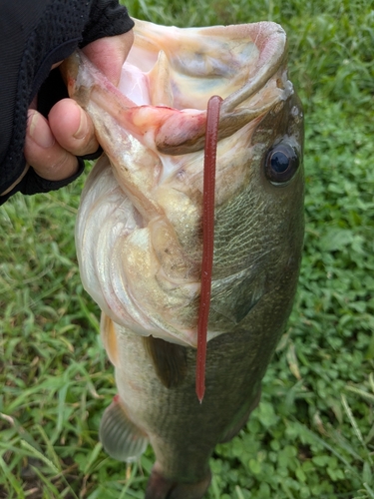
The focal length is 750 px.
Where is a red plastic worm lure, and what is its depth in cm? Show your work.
Position in the image: (207, 237)
Edge pixels: (201, 401), (213, 96)
Span in the image = √((213 − 201)² + (401 − 96)²) = 305 px
Actual span ≈ 13.5 cm
Depth = focal length × actual span / span in the image = 750 × 13.5 / 305 = 33.2 cm
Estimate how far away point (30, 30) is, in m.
0.328
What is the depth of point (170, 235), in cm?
35.8
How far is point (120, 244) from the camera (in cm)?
37.0
